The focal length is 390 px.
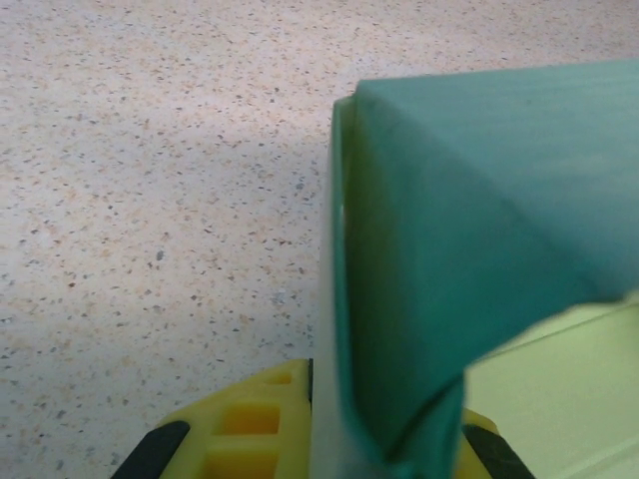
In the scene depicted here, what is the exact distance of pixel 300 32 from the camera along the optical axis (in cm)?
30.4

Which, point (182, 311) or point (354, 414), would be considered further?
point (182, 311)

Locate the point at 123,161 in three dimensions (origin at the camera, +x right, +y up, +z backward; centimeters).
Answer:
(-11.3, 4.5, -22.2)

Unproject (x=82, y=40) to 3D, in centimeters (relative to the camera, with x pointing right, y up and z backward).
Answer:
(-16.7, 14.0, -27.1)

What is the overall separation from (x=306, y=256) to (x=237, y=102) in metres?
0.122

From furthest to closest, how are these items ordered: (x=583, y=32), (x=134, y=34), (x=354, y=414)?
(x=583, y=32) > (x=134, y=34) > (x=354, y=414)

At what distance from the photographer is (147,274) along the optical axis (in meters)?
0.189

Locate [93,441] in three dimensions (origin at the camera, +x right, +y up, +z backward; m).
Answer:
(-0.089, -0.080, -0.151)

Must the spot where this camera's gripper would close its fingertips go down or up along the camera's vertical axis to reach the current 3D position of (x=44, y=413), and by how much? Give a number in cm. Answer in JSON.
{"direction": "down", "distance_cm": 3.6}

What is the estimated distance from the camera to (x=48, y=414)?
0.154 meters

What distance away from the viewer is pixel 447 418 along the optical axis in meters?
0.063

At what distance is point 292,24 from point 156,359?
0.881ft

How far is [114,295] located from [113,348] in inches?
1.00

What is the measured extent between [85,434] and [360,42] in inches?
12.06

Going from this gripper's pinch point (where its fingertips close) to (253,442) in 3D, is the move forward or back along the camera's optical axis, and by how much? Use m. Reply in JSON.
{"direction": "back", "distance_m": 0.036}

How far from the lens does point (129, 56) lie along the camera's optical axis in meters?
0.268

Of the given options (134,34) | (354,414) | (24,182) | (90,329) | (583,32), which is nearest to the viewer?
(354,414)

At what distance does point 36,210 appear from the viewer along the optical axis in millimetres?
200

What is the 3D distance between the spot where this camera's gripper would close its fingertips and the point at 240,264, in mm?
114

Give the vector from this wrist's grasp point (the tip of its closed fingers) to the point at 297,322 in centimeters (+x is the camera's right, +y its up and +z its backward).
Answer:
(-1.2, -0.6, -9.2)

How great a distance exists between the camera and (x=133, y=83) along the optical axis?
0.837ft

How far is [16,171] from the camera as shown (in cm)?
21.1

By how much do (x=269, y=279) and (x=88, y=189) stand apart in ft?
0.368

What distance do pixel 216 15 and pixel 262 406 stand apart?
0.319m

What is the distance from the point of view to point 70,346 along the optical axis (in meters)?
0.168

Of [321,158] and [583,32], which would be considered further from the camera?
[583,32]
